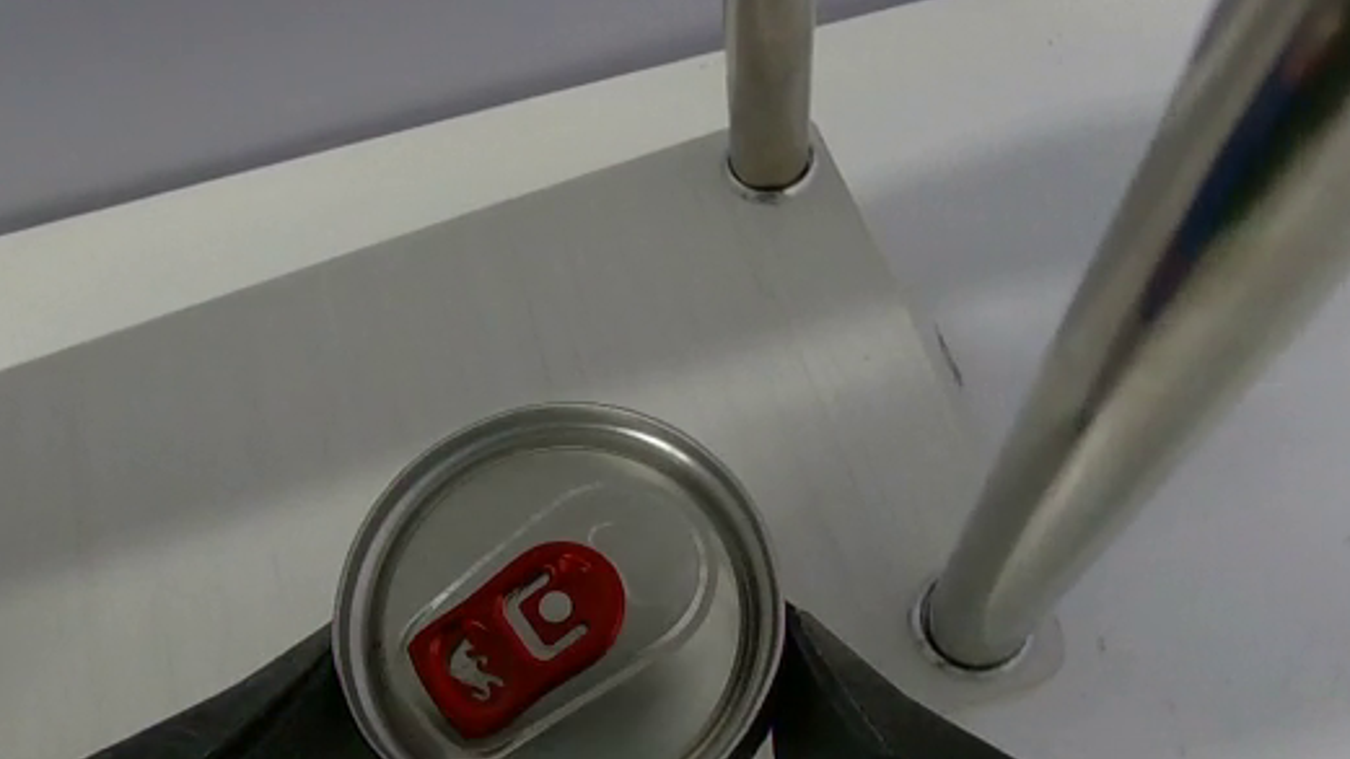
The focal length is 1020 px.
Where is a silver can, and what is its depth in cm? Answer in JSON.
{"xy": [558, 633], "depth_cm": 11.4}
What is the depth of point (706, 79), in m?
0.405
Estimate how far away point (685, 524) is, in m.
0.120
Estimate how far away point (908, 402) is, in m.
0.281
